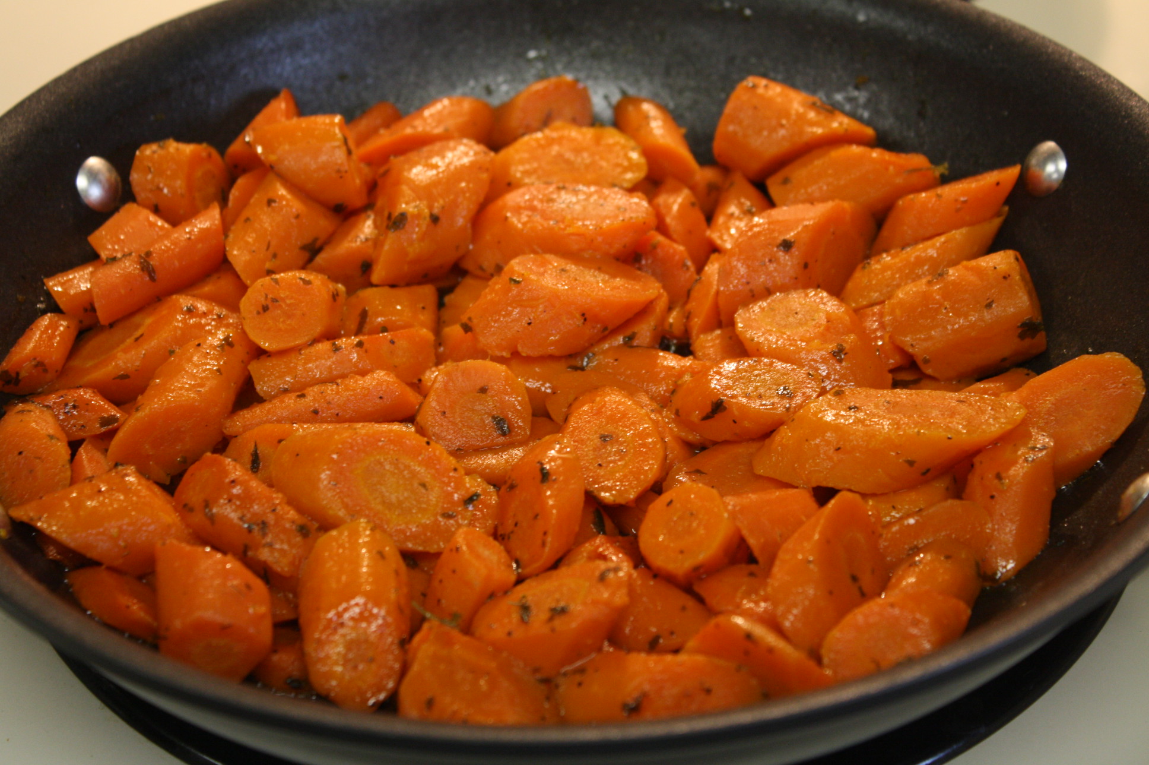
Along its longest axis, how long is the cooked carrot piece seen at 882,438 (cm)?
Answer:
6.1
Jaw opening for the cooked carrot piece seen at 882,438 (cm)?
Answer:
2.2
